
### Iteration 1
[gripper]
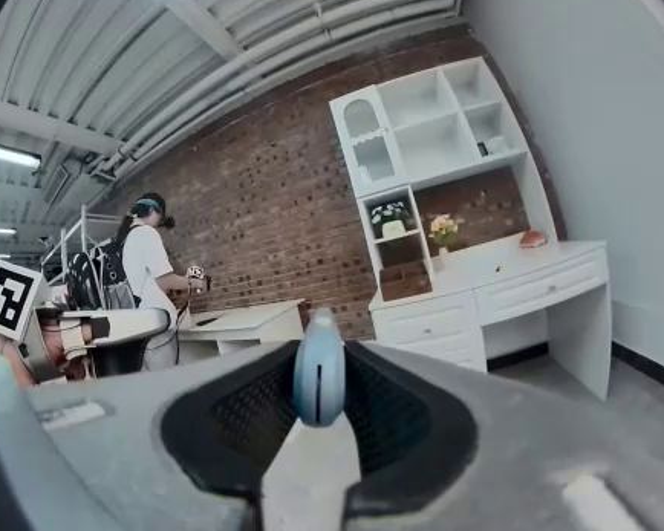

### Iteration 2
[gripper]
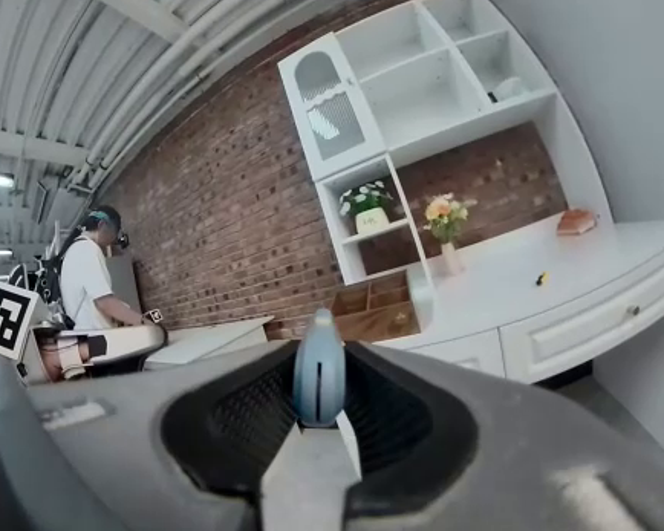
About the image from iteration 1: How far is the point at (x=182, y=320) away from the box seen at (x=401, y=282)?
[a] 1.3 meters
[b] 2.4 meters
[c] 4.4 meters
a
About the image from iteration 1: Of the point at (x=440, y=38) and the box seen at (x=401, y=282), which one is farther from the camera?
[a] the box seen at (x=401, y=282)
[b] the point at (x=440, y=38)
b
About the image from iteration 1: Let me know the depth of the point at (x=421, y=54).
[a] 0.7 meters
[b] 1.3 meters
b
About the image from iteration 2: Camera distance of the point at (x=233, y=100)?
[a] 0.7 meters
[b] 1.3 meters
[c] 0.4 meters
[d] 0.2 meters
b
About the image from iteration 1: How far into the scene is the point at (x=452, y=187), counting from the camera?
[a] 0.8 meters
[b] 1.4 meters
b
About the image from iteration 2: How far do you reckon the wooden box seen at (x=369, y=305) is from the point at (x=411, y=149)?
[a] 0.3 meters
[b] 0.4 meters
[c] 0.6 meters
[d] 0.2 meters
c
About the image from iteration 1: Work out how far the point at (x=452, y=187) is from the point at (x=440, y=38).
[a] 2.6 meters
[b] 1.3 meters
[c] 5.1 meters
b
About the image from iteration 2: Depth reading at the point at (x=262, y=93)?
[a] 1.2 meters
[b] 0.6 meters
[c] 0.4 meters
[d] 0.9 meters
a
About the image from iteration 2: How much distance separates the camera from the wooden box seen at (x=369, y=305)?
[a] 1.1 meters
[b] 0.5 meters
b
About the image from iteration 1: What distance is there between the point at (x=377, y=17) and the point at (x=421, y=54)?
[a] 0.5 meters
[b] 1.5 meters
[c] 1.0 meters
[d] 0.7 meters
a
